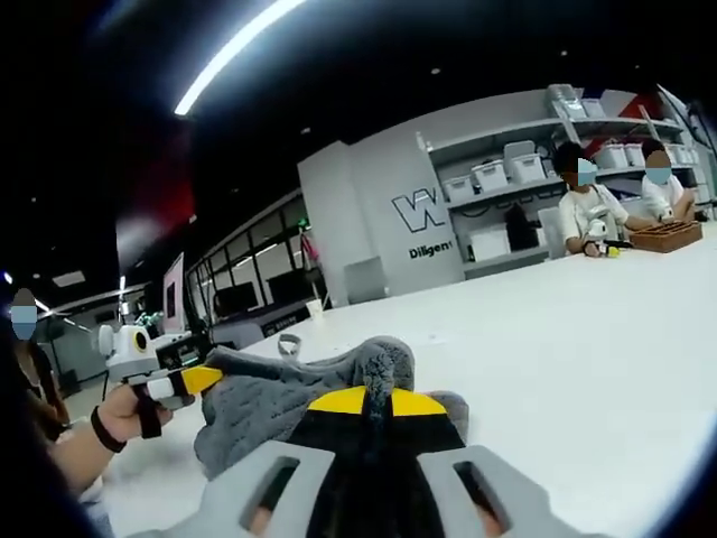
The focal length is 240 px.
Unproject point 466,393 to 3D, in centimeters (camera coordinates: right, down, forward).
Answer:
(11.1, 13.3, 23.8)

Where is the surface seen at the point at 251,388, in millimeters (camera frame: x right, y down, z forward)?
(-106, 97, 176)

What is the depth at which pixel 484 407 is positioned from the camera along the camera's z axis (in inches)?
7.95

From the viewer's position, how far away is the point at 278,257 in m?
4.178

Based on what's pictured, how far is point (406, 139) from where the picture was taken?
2.515 m

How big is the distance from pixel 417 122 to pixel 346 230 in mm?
1632

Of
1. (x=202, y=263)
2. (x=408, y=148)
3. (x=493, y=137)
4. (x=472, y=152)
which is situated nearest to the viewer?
(x=493, y=137)

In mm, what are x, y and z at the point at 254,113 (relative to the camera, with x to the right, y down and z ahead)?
(-1185, -1693, 1761)

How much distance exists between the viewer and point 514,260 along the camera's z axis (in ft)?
7.184

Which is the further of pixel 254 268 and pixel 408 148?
pixel 254 268

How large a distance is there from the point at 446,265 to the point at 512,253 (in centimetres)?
90.3

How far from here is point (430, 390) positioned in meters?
0.272

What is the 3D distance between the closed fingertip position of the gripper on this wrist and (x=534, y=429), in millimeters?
152

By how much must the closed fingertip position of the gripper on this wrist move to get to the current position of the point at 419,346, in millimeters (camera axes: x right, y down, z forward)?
(80, 71, 299)

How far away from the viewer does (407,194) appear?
2.635 metres

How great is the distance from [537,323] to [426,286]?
95.53 inches

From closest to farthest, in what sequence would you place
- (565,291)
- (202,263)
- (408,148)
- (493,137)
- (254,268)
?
(565,291), (493,137), (408,148), (254,268), (202,263)

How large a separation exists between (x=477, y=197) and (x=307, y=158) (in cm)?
222.5

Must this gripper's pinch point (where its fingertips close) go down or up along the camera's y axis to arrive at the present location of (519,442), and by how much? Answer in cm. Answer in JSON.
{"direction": "down", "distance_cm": 8.1}

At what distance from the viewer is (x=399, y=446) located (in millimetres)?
61

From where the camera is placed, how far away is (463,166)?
2251 mm

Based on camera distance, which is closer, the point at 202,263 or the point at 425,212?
the point at 425,212

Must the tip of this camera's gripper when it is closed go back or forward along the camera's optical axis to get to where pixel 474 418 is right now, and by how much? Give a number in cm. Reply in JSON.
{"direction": "forward", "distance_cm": 6.4}

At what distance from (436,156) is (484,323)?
2063mm

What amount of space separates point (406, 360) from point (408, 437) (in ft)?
0.187

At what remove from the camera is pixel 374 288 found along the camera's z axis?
2.552 metres
